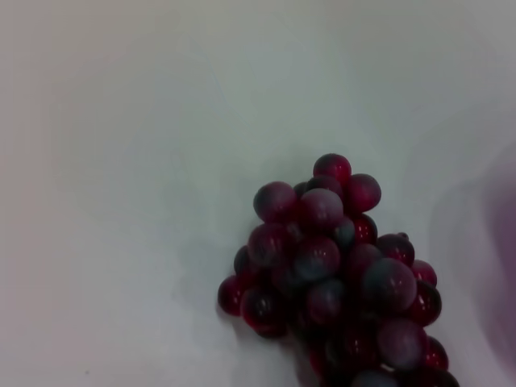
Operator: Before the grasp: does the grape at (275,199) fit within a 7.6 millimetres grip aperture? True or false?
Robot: False
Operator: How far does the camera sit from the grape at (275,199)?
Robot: Approx. 203 millimetres
